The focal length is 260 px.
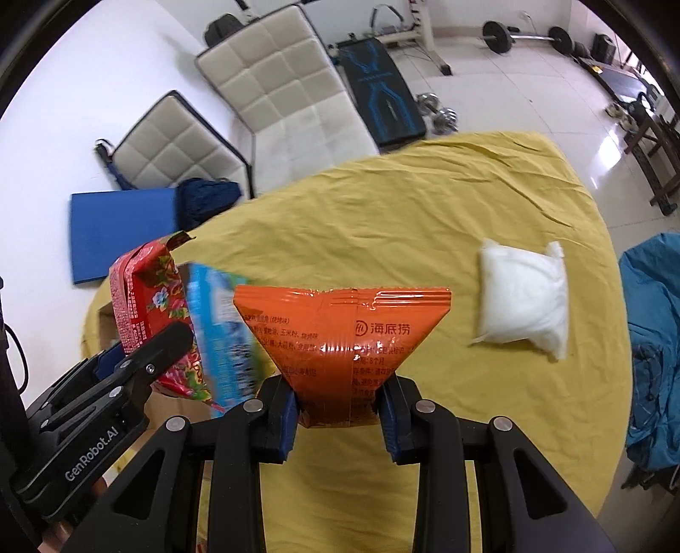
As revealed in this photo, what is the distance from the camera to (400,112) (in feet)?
3.35

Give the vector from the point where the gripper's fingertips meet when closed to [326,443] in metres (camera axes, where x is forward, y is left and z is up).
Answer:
(0.161, 0.015, -0.159)

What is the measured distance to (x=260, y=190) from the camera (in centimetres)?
78.4

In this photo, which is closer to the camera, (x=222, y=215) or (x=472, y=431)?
(x=472, y=431)

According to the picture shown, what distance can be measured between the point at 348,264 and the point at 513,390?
0.25m

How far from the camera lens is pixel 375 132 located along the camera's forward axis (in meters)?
1.06

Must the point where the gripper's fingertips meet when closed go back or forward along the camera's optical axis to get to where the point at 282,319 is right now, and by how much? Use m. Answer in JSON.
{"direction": "back", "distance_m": 0.044}

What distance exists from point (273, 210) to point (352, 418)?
32.2cm

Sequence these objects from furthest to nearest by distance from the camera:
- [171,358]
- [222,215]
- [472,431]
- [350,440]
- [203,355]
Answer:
[222,215]
[350,440]
[203,355]
[171,358]
[472,431]

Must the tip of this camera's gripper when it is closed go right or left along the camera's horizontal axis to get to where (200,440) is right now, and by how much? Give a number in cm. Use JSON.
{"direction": "left", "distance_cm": 4.3}

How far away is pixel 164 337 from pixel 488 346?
295mm

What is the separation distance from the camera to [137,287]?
4.31 inches

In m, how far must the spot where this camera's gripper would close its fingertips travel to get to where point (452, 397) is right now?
0.20

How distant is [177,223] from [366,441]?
35.73 inches

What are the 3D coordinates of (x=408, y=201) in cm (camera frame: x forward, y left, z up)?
(30.6, -8.9, 10.8)

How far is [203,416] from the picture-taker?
352 millimetres

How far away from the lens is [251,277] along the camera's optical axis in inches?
13.93

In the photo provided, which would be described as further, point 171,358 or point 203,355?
point 203,355

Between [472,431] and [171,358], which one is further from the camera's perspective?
[171,358]

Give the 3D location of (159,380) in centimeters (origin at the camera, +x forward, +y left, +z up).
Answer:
(12.7, 11.0, -5.7)

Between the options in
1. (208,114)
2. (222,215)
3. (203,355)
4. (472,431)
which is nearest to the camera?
(472,431)

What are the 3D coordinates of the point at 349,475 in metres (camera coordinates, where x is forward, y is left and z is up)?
(0.272, -0.015, -0.239)

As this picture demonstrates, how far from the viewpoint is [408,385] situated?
89mm

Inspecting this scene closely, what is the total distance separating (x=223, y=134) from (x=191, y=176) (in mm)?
199

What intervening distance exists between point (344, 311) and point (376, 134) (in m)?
1.22

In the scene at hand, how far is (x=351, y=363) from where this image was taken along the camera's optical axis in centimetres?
8.1

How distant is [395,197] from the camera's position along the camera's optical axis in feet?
1.02
